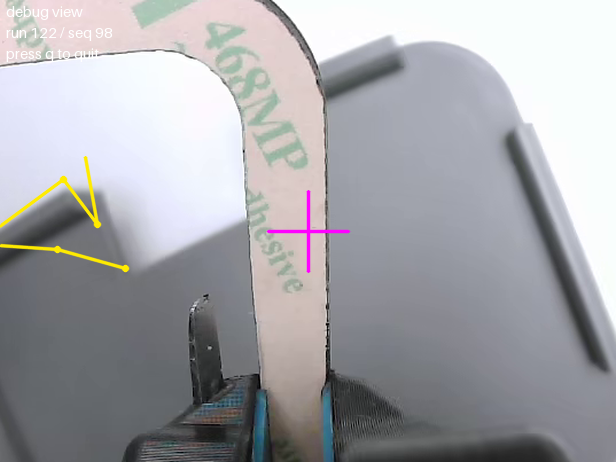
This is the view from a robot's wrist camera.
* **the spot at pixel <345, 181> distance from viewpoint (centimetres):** 27.6
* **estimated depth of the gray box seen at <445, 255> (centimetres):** 27.0
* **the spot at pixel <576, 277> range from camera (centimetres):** 24.4
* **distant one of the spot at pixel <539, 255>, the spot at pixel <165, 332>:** spot at pixel <165, 332>
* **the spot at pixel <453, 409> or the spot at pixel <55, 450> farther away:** spot at pixel <55, 450>
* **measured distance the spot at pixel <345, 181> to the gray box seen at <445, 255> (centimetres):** 4.3
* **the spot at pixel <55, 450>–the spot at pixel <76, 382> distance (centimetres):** 3.6
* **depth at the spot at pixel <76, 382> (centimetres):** 31.4
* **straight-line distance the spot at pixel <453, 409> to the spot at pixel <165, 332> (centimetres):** 11.4
